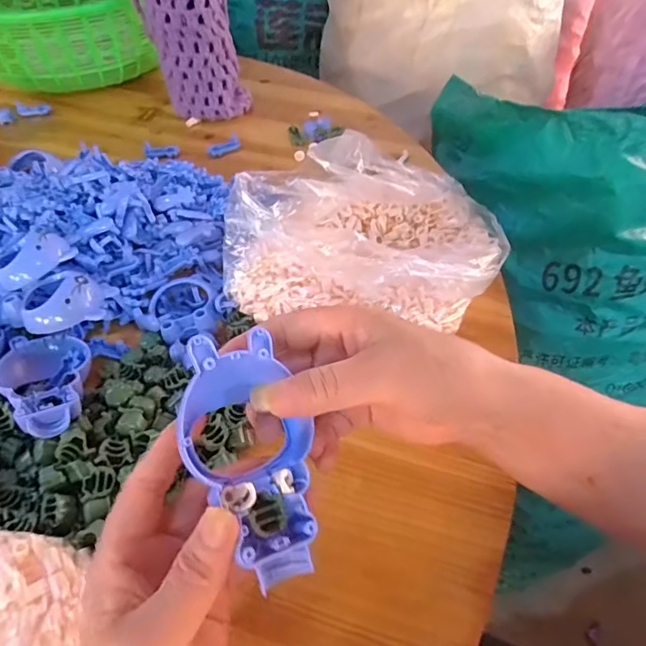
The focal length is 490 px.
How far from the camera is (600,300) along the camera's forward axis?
1.787 feet

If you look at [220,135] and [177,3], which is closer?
[177,3]

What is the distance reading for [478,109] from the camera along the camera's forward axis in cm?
55.1

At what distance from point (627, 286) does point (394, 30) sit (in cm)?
57.1

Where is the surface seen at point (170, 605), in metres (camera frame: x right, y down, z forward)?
(-0.055, 0.101, 0.178)

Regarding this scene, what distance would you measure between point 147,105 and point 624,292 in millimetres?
652

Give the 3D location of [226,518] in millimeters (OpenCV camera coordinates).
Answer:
(-37, 75, 189)

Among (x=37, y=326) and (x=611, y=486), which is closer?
(x=611, y=486)

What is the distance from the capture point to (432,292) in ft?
1.24

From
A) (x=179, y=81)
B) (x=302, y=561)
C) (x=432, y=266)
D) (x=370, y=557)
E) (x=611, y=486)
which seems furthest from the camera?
(x=179, y=81)

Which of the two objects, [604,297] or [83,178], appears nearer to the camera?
[83,178]

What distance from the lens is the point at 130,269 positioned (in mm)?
427

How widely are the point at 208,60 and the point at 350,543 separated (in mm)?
558

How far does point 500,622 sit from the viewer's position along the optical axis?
3.174ft

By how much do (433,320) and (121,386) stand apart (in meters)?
0.23

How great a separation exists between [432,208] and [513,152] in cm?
13.0

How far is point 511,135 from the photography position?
0.51 m

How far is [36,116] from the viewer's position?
2.200 feet

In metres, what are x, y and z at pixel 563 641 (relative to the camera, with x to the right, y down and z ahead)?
(0.458, 0.606, 0.941)

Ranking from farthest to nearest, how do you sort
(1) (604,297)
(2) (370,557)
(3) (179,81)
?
1. (3) (179,81)
2. (1) (604,297)
3. (2) (370,557)

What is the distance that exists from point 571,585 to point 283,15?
1.32 meters

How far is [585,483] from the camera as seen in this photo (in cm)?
25.6

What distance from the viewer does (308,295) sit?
0.38 m
